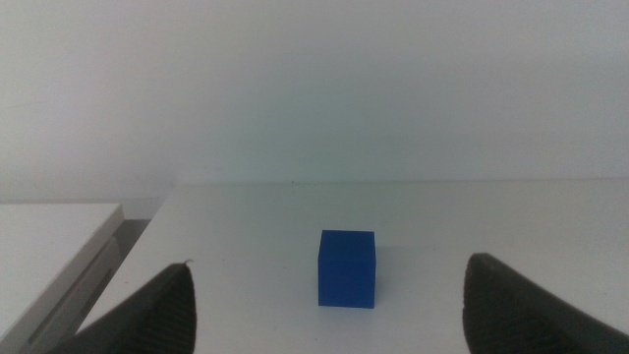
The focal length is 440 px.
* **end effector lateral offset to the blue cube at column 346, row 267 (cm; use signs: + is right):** 2.4
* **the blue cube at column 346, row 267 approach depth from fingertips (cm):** 23.0
